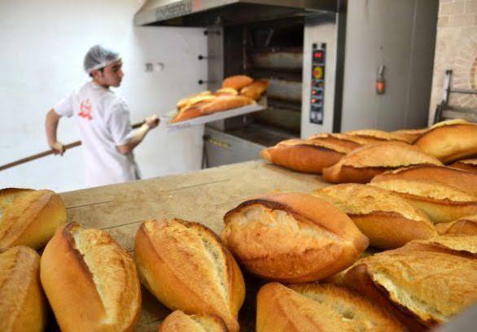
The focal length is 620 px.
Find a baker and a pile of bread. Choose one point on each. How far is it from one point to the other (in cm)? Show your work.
Baker: at (102, 121), depth ≈ 382.3 cm
Pile of bread: at (221, 98), depth ≈ 378.5 cm
Offset in the image plane ≈ 75.0 cm
Depth offset = 382.3 - 378.5 = 3.8 cm
Total distance = √(offset in the image plane² + depth offset²) = √(75.0² + 3.8²) = 75.1 cm
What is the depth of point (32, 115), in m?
4.43
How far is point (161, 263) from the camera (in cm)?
200.6
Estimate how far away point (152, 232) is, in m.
2.08
